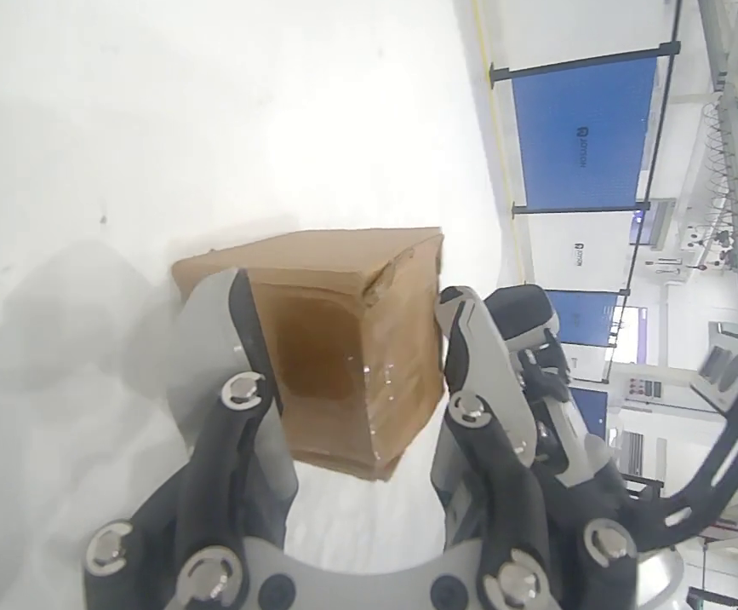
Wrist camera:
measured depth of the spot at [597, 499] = 19.4 centimetres.
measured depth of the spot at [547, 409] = 19.2 centimetres.
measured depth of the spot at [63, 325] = 11.8 centimetres.
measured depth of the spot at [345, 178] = 25.1 centimetres.
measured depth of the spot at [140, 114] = 13.4 centimetres.
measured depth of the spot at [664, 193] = 529.6 centimetres.
